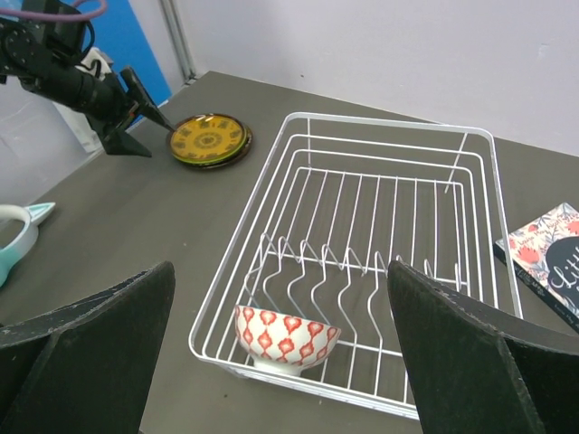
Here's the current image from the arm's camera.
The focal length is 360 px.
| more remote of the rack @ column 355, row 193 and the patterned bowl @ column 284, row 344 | the rack |
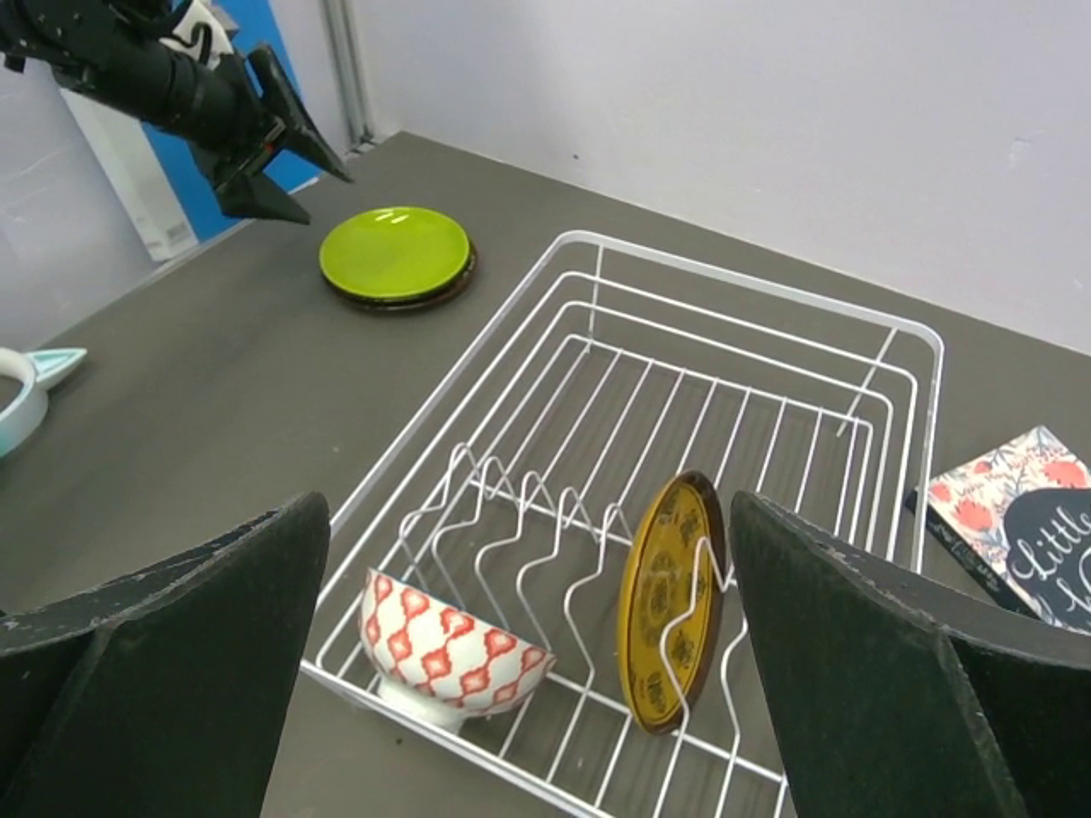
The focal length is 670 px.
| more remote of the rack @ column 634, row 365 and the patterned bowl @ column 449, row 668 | the rack |
